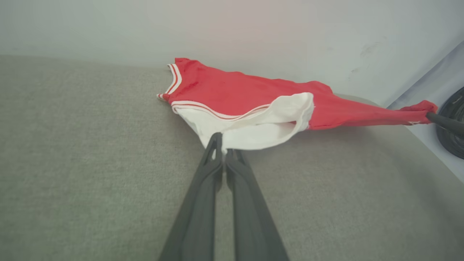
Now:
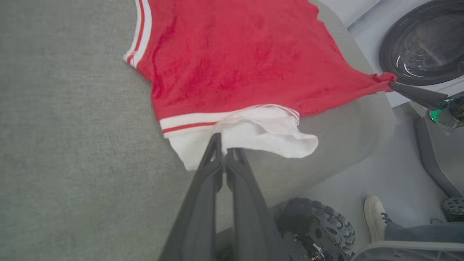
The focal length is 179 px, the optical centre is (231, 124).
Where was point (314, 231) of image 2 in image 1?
out of view
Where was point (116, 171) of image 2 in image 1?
out of view
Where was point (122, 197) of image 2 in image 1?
out of view
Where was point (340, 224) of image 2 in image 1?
out of view
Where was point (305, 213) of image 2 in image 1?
out of view
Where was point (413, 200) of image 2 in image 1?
out of view
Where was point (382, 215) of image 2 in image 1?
out of view
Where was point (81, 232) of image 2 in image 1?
out of view
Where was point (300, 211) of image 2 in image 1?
out of view
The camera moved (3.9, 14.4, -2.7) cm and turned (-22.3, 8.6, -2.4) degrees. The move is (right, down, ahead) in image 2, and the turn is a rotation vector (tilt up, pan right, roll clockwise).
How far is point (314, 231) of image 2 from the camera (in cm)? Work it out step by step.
In image 1: out of view, so can't triangulate
Estimated depth ~ 48.0 cm
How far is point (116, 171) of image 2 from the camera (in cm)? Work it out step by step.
In image 1: out of view, so can't triangulate
Estimated depth ~ 15.2 cm
